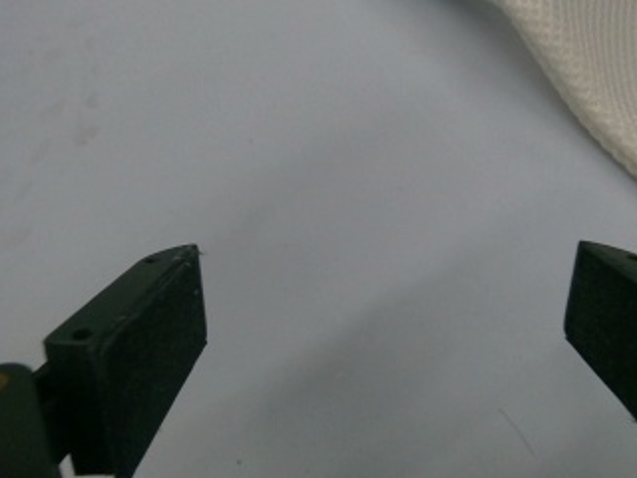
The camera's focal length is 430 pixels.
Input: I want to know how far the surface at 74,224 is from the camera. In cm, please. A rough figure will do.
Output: Depth: 18cm.
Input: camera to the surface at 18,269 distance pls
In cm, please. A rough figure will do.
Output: The depth is 18cm.
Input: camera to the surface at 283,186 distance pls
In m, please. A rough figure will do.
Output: 0.17m.
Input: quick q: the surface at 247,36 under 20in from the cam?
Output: yes
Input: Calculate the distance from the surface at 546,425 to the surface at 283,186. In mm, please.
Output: Straight line: 119mm.
